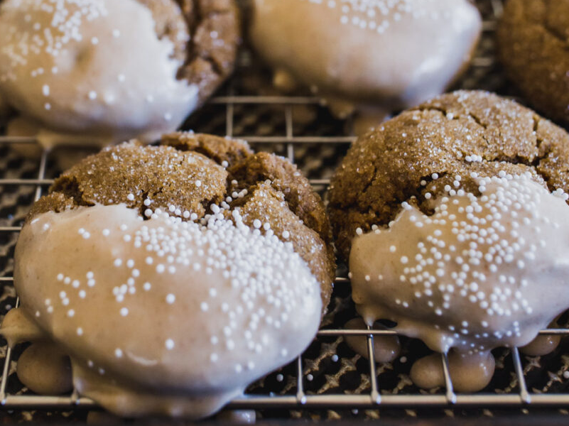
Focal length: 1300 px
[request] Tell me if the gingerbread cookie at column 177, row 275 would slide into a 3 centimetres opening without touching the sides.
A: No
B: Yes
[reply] A: No
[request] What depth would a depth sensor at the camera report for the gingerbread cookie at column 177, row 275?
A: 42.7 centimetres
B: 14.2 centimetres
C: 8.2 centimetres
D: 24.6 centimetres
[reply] D: 24.6 centimetres
